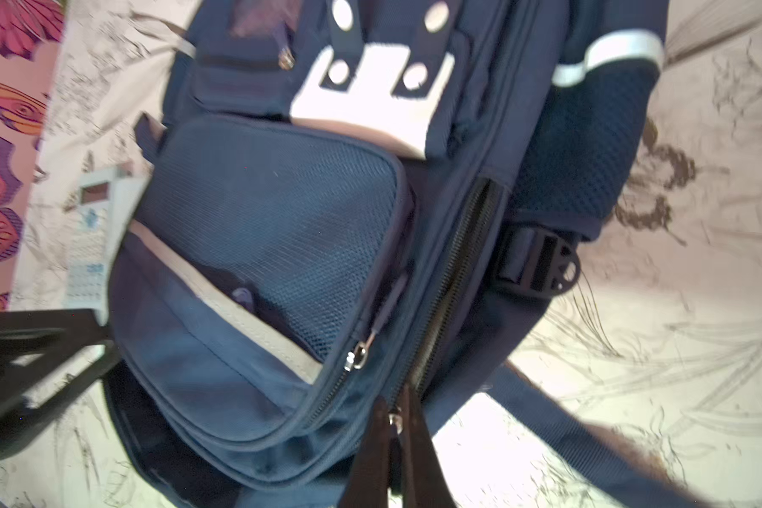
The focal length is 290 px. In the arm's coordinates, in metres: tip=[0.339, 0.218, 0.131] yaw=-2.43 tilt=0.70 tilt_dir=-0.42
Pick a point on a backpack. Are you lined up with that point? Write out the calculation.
Backpack: at (390, 155)
Going straight down, the gripper lands at: (427, 380)
Gap right in the picture ≈ -0.013 m
Gap up in the picture ≈ 0.100 m
Picture right, in the arm's axes = (cos(yaw), sin(yaw)) = (cos(-2.43), sin(-2.43)) = (-0.757, -0.653)
Picture up, in the arm's axes = (-sin(yaw), cos(yaw)) = (0.653, -0.757)
Move = gap right × picture right + gap up × picture up = -0.013 × (-0.757, -0.653) + 0.100 × (0.653, -0.757) = (0.075, -0.067) m
Target = tip + move = (0.339, 0.218) + (0.075, -0.067) = (0.414, 0.151) m
Distance to move = √(0.075² + (-0.067)²) = 0.101 m
Lined up (within 0.02 m)? 0.101 ≥ 0.02, so no
